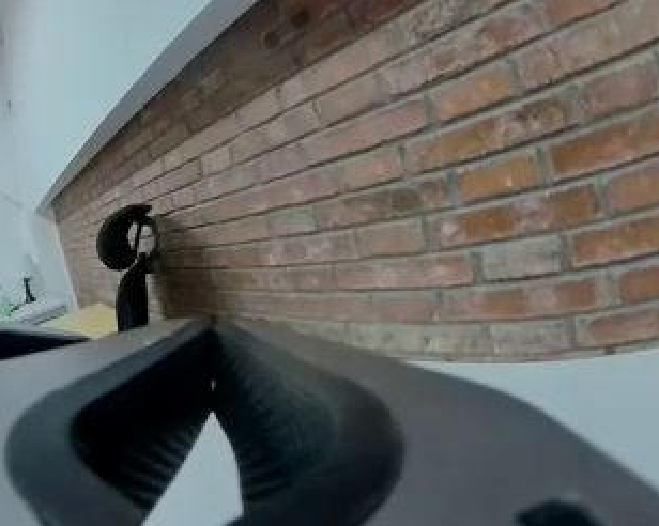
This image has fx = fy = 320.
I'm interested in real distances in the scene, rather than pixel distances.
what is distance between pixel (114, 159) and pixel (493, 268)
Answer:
117.4 cm.
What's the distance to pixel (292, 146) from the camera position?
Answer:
56.4 cm.
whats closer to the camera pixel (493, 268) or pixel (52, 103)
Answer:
Pixel (493, 268).
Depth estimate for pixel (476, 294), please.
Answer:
49.6 cm.
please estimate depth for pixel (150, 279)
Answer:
105.2 cm.
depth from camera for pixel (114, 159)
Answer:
95.8 cm.
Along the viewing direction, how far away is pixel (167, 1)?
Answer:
39.7 cm.
